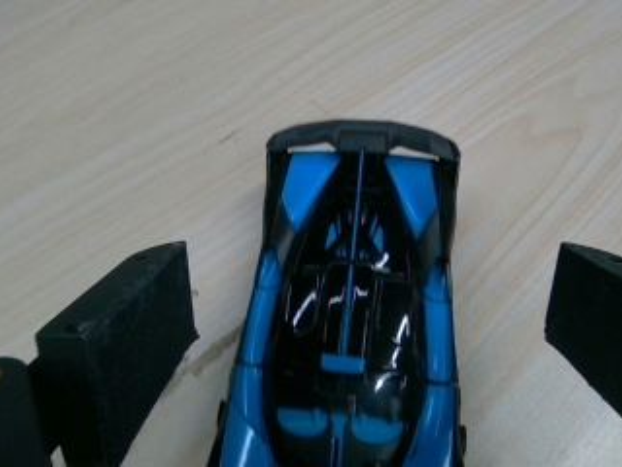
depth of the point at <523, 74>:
20.6 cm
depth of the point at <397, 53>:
22.1 cm
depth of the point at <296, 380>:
10.5 cm
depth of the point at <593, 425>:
12.5 cm
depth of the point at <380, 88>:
20.9 cm
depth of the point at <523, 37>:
22.1 cm
